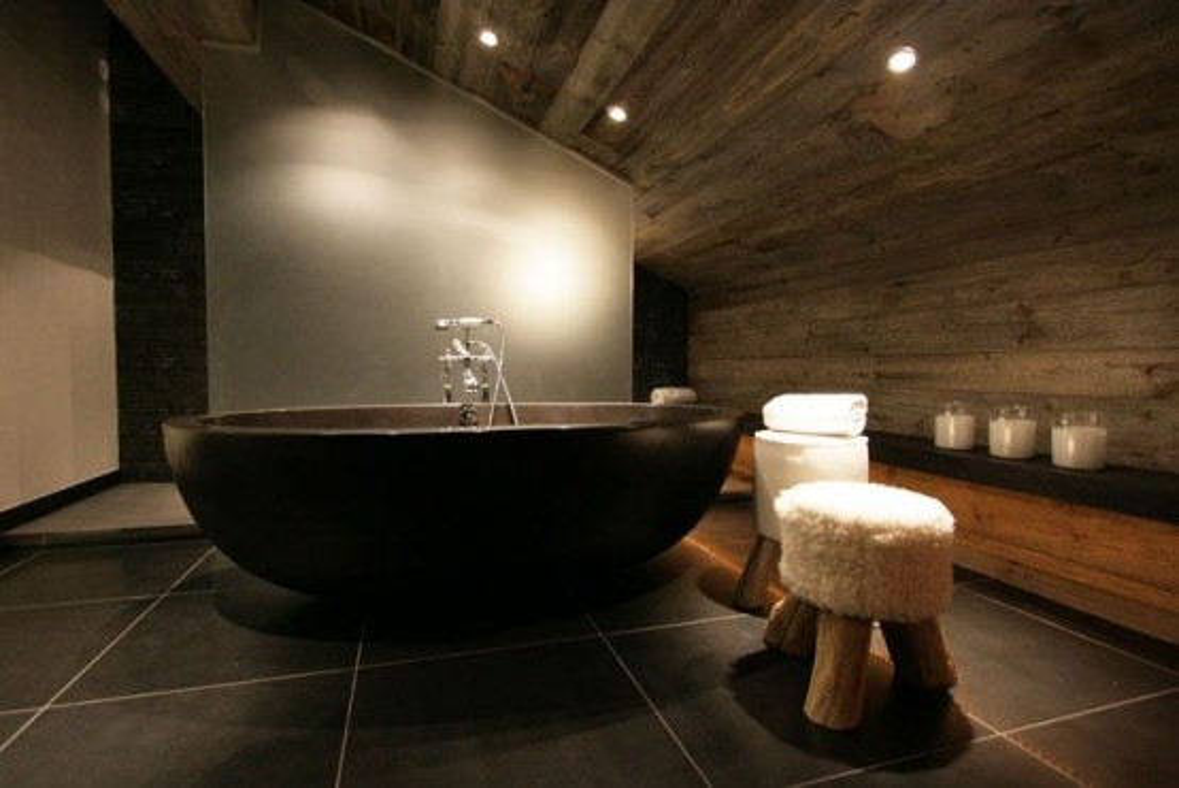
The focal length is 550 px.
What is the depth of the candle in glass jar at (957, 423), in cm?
211.3
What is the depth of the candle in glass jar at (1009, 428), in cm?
188.5
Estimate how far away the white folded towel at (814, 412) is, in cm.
180.9
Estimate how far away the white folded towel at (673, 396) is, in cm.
412.5
